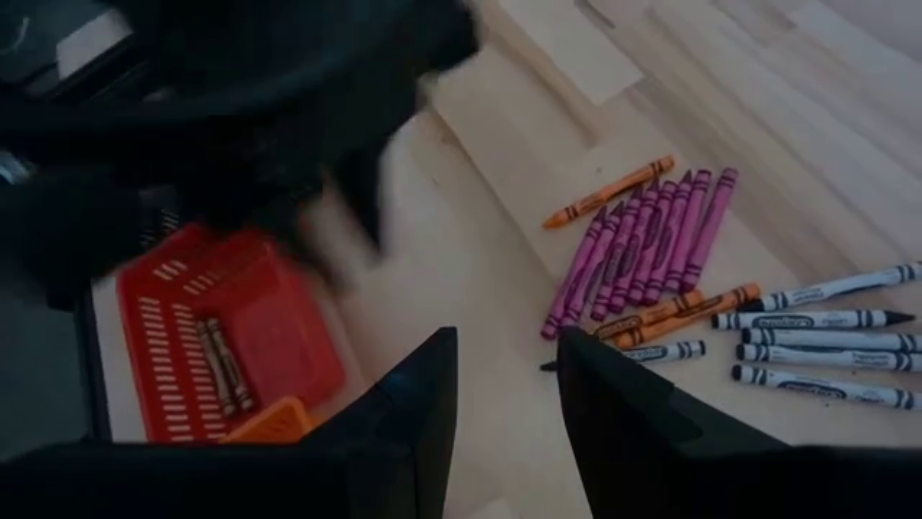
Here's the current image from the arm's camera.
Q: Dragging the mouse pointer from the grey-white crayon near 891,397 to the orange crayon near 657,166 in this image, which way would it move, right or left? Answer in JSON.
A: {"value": "left"}
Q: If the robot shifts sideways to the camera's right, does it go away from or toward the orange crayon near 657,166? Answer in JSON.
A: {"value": "toward"}
